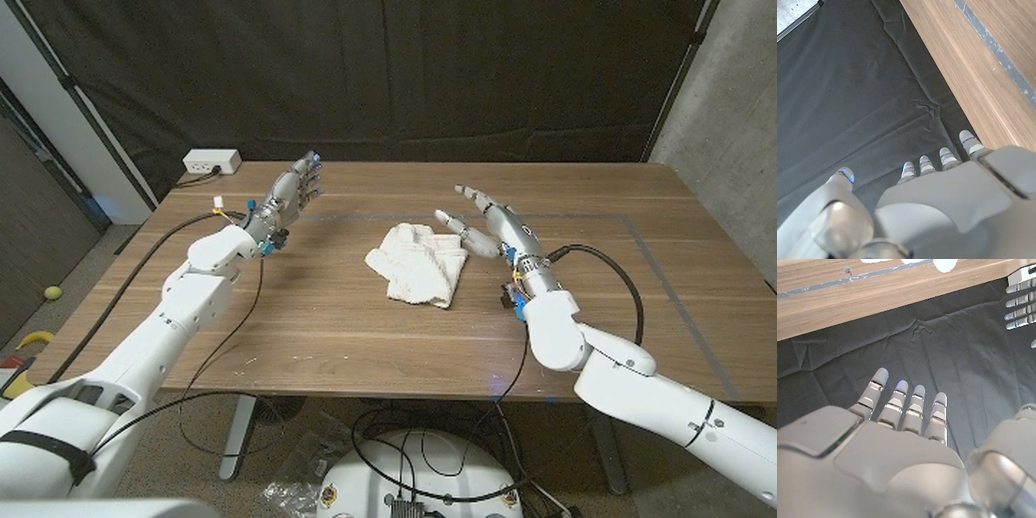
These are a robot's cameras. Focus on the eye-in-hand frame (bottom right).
From this vantage point, how far off is the black curtain at [834, 388]?
Answer: Approximately 58.8 centimeters.
Check the photo: how much farther is the spot at pixel [809, 347] than the spot at pixel [936, 278]?
Answer: About 11.3 centimeters.
Let me know the depth of the spot at pixel [870, 377].
Answer: It's roughly 60.1 centimeters from the lens.
When you look at this photo, can you tell me which of the two, the spot at pixel [799, 416] or the spot at pixel [970, 376], is positioned farther away from the camera that took it?
Answer: It's the spot at pixel [970, 376].
What depth would a depth sensor at the camera report for the spot at pixel [956, 382]?
Answer: Depth: 66.6 centimeters.
